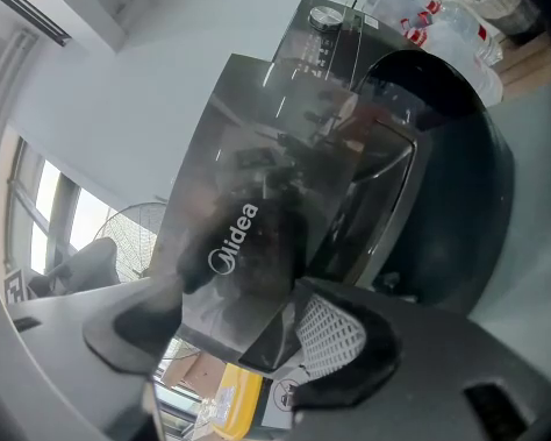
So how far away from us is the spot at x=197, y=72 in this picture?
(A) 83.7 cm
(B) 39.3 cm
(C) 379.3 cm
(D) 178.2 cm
A
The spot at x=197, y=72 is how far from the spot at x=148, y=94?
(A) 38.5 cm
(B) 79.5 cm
A
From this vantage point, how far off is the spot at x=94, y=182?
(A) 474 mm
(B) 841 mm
B
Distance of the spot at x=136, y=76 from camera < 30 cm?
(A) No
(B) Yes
A
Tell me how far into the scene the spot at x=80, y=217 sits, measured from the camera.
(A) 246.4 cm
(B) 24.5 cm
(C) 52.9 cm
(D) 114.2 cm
D
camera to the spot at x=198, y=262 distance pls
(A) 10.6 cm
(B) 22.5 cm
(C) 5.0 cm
A
